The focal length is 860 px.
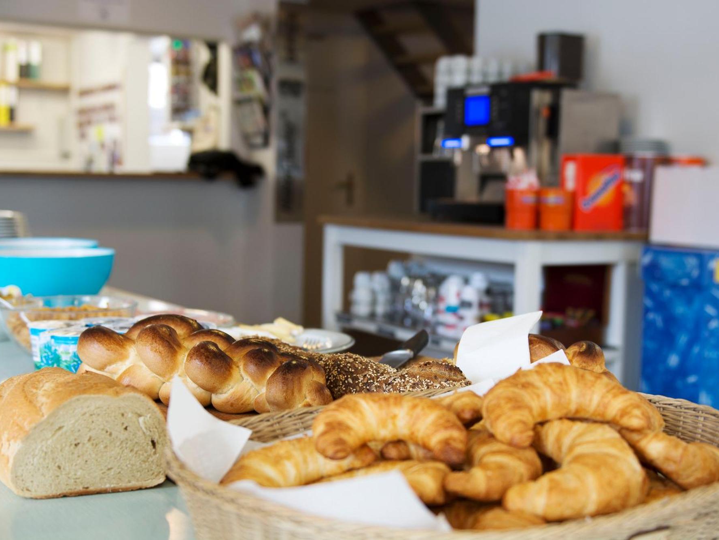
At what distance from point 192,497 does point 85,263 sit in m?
1.25

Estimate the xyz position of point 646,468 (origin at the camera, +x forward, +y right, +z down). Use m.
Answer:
(0.68, 0.23, 0.16)

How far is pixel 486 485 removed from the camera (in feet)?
1.93

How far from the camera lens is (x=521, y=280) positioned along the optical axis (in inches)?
117

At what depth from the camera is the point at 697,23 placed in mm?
3567

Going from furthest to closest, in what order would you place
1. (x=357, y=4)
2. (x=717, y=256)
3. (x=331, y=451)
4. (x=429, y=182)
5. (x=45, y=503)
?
(x=357, y=4) > (x=429, y=182) > (x=717, y=256) > (x=45, y=503) > (x=331, y=451)

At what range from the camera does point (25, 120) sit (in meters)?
8.03

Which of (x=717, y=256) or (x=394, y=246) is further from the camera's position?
(x=394, y=246)

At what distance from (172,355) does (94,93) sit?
7208 mm

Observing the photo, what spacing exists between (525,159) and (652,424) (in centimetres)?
307

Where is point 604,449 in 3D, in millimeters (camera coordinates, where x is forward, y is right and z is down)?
(610, 172, 126)

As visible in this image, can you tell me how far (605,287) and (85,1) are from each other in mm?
3477

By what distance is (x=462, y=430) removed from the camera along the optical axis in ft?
2.10

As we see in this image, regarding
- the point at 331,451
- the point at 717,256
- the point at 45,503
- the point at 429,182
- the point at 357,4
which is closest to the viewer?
the point at 331,451

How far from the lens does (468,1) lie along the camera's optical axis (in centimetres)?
605

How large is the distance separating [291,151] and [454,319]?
275cm

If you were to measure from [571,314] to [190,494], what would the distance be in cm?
285

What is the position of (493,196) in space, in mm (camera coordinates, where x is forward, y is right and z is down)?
(4141, 639, -352)

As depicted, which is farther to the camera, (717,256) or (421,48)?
(421,48)

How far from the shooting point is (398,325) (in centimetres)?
361

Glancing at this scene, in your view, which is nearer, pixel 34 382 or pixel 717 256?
pixel 34 382

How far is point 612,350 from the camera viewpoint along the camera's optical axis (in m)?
3.29

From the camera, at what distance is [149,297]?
5.66 metres
